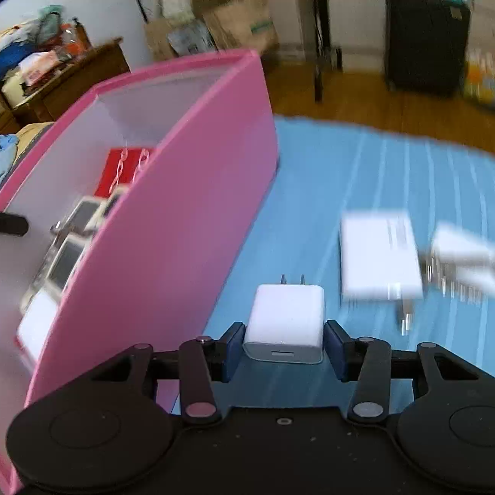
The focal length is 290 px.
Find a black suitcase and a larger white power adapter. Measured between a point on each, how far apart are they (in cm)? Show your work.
Black suitcase: at (419, 66), depth ≈ 91.7 cm
Larger white power adapter: at (284, 330), depth ≈ 12.6 cm
Offset in the image plane ≈ 109.4 cm
Depth offset = 91.7 - 12.6 = 79.1 cm
Straight-line distance = √(offset in the image plane² + depth offset²) = √(109.4² + 79.1²) = 135.0 cm
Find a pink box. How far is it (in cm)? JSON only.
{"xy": [150, 277], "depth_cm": 11.8}
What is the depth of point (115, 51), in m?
0.697
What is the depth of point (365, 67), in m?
1.182
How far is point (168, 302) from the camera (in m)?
0.134
